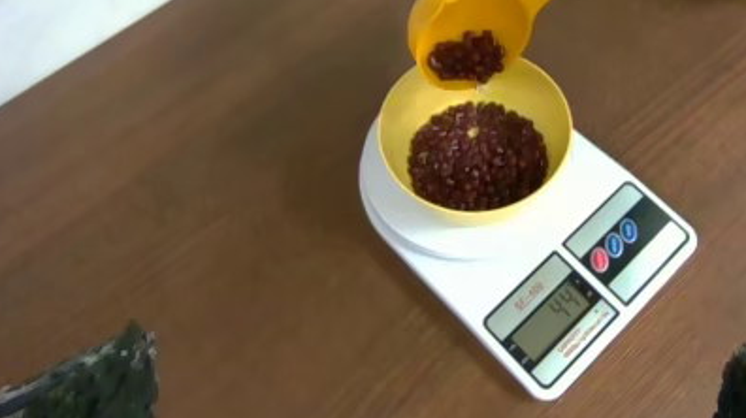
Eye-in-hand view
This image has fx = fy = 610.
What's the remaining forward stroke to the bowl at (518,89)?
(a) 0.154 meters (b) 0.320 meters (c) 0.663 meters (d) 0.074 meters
b

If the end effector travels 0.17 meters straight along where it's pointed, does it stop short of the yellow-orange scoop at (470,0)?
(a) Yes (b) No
a

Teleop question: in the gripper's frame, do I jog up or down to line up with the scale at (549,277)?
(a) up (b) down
b

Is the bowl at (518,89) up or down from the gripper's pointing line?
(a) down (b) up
a

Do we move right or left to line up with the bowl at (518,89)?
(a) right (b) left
a

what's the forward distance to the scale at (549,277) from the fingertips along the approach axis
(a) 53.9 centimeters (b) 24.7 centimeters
b

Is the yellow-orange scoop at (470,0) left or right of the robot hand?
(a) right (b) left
a

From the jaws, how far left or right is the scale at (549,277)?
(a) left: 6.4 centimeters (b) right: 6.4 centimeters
b

